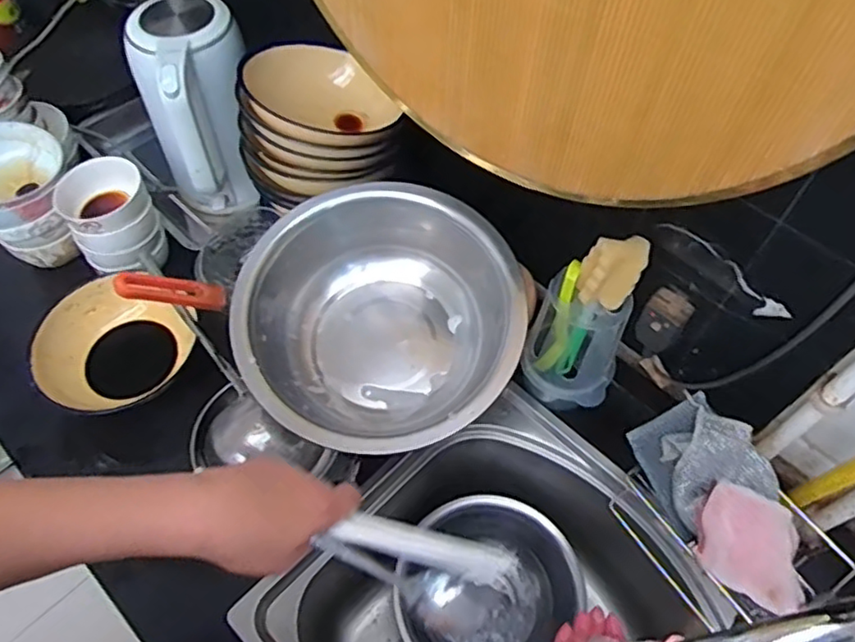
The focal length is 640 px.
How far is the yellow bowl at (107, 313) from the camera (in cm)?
79.7
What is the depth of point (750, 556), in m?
0.547
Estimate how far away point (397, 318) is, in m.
0.603
